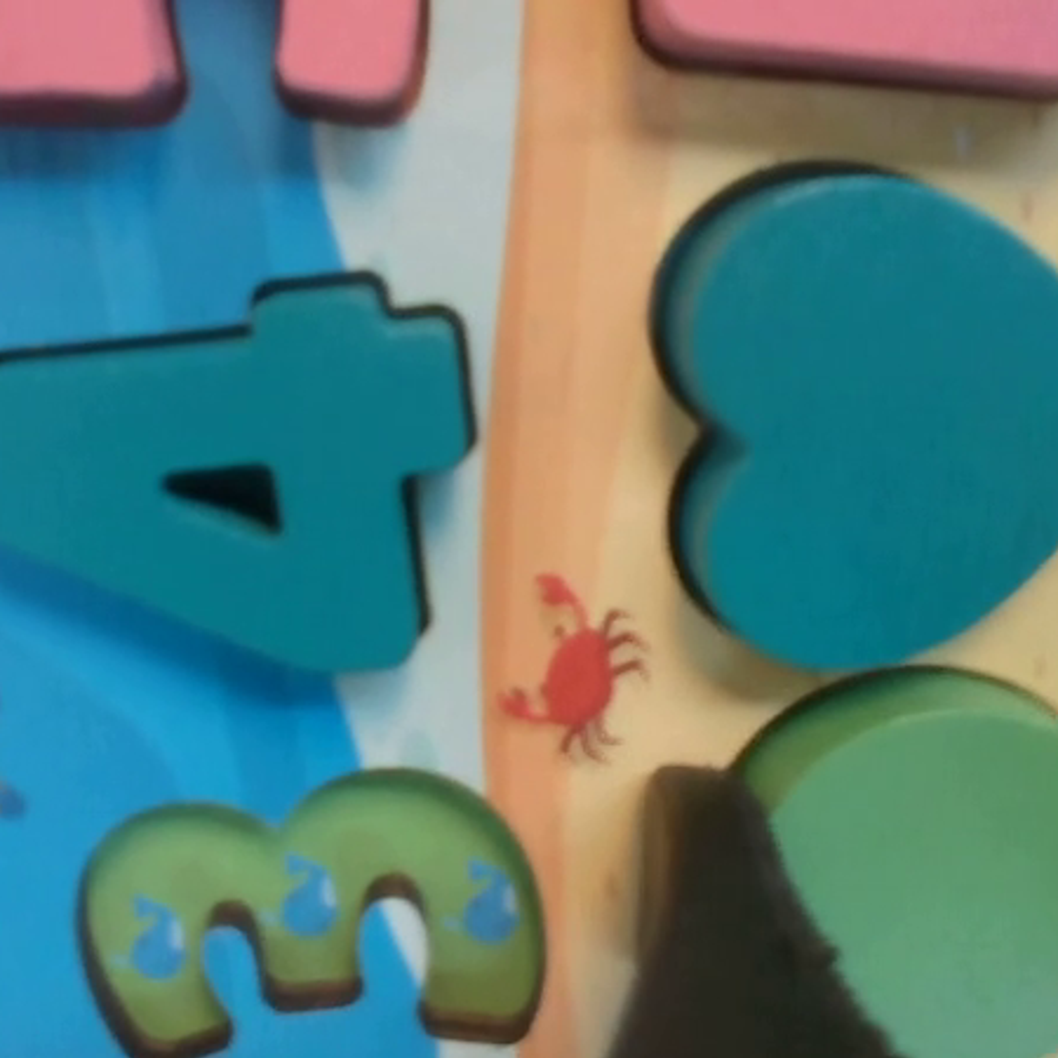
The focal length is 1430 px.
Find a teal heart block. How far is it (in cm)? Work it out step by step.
Location: (913, 412)
Endpoints: (677, 237), (1025, 585)
Size in the image = √((1025 - 677)² + (585 - 237)²) = 492 px
Physical size ≈ 3.6 cm
Distance from the camera = focal length × physical size / size in the image = 1430 × 3.6 / 492 = 10.5 cm
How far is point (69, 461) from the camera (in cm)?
10.2
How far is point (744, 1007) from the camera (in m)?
0.076
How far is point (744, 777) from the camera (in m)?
0.114
